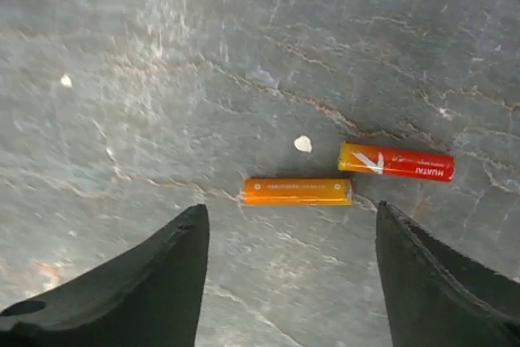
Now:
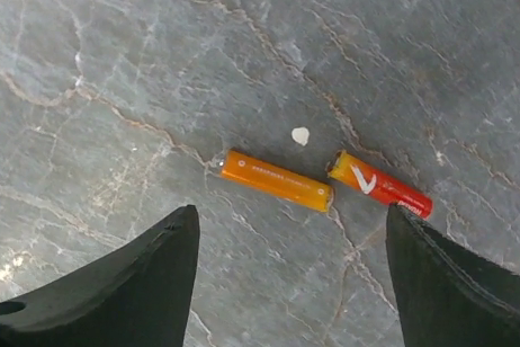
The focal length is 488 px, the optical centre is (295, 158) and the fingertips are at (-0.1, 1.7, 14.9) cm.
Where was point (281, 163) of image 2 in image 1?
[297, 174]
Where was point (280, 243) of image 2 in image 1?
[332, 247]
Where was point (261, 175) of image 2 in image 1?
[279, 190]
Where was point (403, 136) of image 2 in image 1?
[397, 107]
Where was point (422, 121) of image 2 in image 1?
[409, 86]
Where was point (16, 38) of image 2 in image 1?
[65, 154]
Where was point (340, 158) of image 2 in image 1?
[341, 150]
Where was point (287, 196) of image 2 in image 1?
[310, 201]
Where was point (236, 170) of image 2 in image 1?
[257, 193]
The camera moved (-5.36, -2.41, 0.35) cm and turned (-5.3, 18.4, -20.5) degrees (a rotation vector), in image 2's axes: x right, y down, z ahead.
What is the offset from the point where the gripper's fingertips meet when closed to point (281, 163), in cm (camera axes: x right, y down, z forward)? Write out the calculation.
Same point in image 1: (297, 174)
Lens distortion: small
Without the rotation = (297, 174) rotated by (5.3, -18.4, 20.5) degrees = (140, 100)
Parallax in x = 140 - 281 = -141 px
Pixels from centre = 140 - 295 = -155 px
Depth = (focal length · move right - pixels from centre · move ahead) / parallax = (488 · (-5.36) - (-155) · 0.35) / (-141) = (-2615.68 - (-54.25)) / (-141) = -2561.43 / (-141) = 18.2 cm
Right of the camera = (x - centre x) · depth / focal length = (281 - 295) · 18.2 / 488 = -0.5 cm
Down from the camera = (y - centre y) · depth / focal length = (163 - 158) · 18.2 / 488 = 0.2 cm
From the fingertips = (right, down, depth) - fingertips = (-0.5, 0.2, 18.2) - (-0.1, 1.7, 14.9) = (-0.4, -1.5, 3.3) cm
Is that point where the fingertips would close? no
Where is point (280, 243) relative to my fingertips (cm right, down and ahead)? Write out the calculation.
Same point in image 1: (332, 247)
Lens distortion: small
Without the rotation = (332, 247) rotated by (5.3, -18.4, 20.5) degrees = (150, 183)
Parallax in x = 150 - 280 = -130 px
Pixels from centre = 150 - 295 = -145 px
Depth = (focal length · move right - pixels from centre · move ahead) / parallax = (488 · (-5.36) - (-145) · 0.35) / (-130) = (-2615.68 - (-50.75)) / (-130) = -2564.93 / (-130) = 19.7 cm
Right of the camera = (x - centre x) · depth / focal length = (280 - 295) · 19.7 / 488 = -0.6 cm
Down from the camera = (y - centre y) · depth / focal length = (243 - 158) · 19.7 / 488 = 3.4 cm
From the fingertips = (right, down, depth) - fingertips = (-0.6, 3.4, 19.7) - (-0.1, 1.7, 14.9) = (-0.5, 1.7, 4.8) cm
Is that point where the fingertips would close? no
